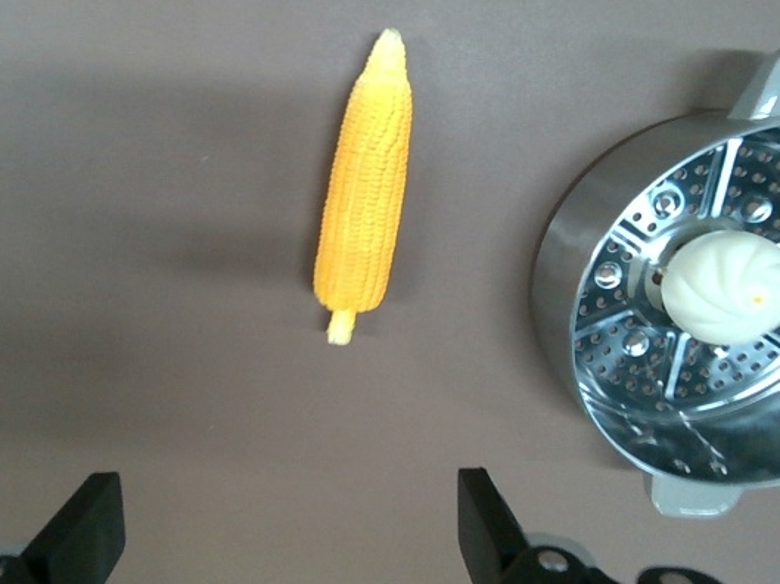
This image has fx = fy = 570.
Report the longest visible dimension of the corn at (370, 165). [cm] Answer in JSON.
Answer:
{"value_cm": 20.7}
